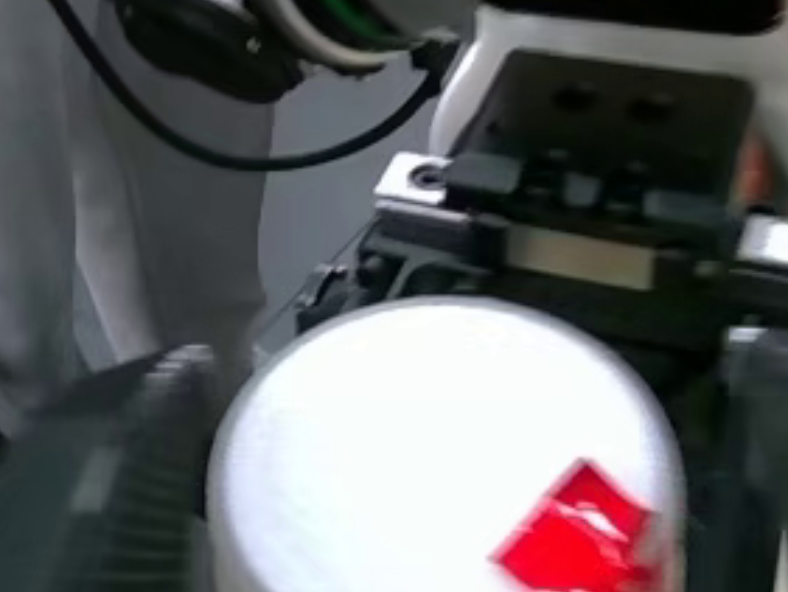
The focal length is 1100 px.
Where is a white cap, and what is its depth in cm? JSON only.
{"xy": [385, 458], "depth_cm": 8.7}
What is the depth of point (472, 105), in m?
0.163
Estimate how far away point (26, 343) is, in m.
0.834
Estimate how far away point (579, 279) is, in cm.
14.1
